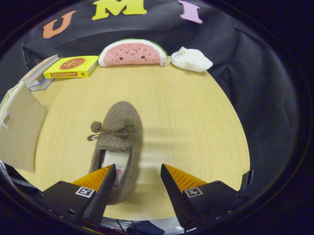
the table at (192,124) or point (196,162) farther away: table at (192,124)
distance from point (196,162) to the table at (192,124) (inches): 4.7
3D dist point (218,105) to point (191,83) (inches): 6.0
